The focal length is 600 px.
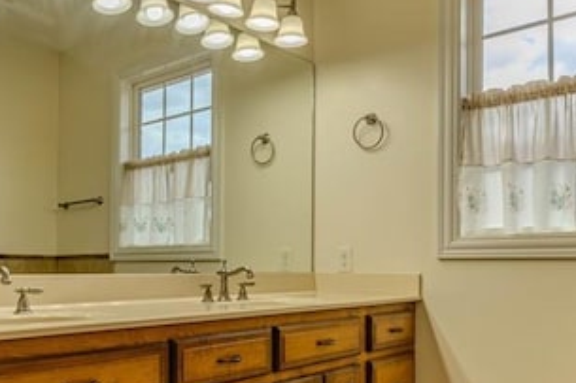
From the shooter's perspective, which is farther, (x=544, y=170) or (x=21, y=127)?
(x=544, y=170)

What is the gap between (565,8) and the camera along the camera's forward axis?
8.48 feet

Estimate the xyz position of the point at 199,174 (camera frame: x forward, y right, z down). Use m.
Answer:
(2.51, -0.38, -0.07)

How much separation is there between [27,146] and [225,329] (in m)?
0.87

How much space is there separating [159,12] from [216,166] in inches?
25.7

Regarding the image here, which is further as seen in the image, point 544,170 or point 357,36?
point 357,36

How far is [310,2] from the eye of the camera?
3.14 m

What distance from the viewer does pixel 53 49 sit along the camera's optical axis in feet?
6.44

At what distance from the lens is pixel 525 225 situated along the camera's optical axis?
249 cm

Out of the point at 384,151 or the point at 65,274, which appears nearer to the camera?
the point at 65,274

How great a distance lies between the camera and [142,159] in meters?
2.27

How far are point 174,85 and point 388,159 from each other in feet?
3.31

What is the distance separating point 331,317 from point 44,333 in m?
1.14

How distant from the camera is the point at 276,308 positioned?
1842 mm

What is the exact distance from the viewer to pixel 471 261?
2548mm

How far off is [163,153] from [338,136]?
0.94m

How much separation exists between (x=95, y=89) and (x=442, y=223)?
149cm

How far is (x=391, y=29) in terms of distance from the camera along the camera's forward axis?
2886 mm

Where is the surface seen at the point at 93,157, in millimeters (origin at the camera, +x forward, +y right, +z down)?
(2055, -683, -119)

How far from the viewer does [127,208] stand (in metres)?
2.15

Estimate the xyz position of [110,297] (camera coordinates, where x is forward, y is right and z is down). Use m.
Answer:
(2.01, -0.62, 0.37)

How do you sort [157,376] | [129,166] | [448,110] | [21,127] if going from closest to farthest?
[157,376] → [21,127] → [129,166] → [448,110]

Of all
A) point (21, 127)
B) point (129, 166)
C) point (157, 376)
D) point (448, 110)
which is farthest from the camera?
point (448, 110)
